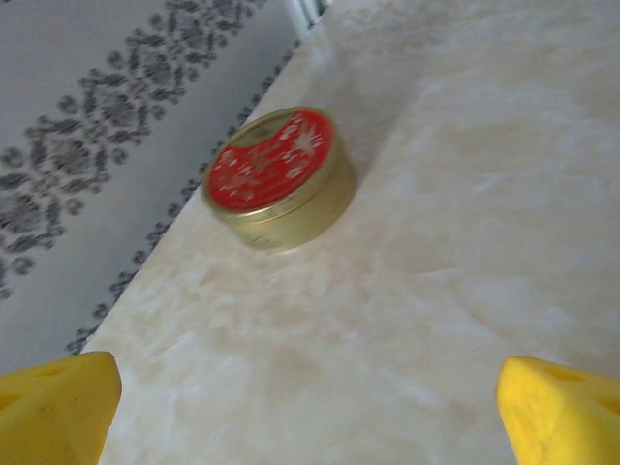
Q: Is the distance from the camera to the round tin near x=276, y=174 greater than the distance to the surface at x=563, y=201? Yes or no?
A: yes
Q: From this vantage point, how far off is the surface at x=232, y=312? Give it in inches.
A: approximately 9.1 in
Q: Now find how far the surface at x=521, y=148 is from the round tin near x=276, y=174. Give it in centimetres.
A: approximately 14.3 cm
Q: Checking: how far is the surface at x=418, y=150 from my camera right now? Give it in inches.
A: approximately 9.8 in
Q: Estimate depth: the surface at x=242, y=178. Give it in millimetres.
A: approximately 242 mm
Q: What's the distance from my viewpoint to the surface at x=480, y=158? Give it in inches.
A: approximately 8.9 in
